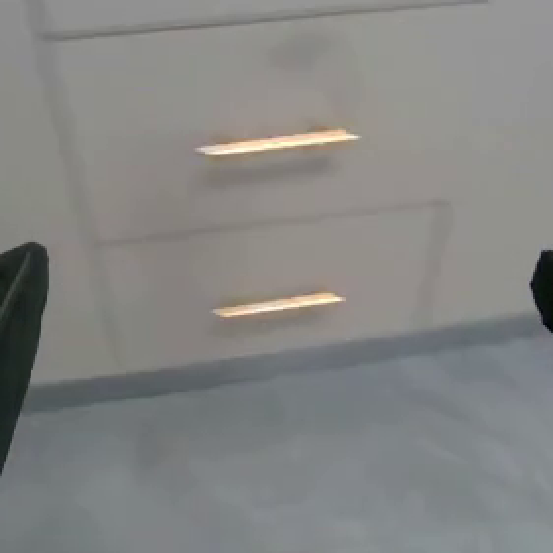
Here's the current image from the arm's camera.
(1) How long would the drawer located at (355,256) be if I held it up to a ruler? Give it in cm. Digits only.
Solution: 37.5
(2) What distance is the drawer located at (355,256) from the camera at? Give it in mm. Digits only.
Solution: 750
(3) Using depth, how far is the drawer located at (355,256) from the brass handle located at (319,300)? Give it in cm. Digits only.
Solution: 6.7
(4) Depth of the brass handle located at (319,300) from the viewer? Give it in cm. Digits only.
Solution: 76.8
